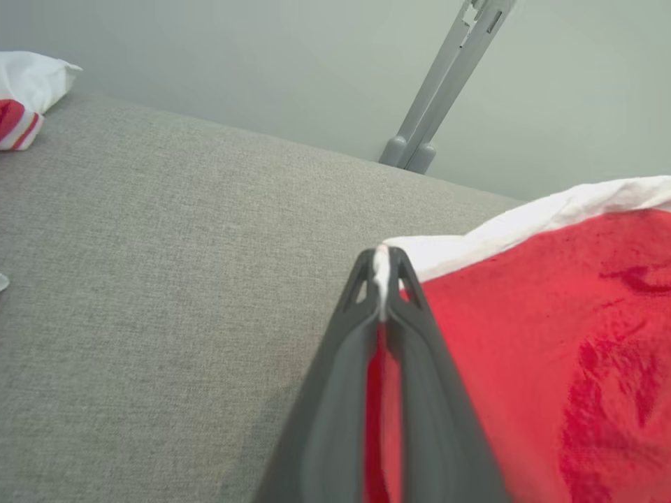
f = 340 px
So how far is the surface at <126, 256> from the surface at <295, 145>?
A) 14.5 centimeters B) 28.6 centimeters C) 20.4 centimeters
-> C) 20.4 centimeters
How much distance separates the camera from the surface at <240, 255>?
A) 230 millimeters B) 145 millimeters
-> A) 230 millimeters
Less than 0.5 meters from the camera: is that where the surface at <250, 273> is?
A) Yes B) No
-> A) Yes
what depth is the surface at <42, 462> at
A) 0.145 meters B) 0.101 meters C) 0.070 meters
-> A) 0.145 meters
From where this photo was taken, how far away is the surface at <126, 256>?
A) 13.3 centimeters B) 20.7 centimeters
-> B) 20.7 centimeters
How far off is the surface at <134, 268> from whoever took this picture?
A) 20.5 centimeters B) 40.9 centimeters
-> A) 20.5 centimeters
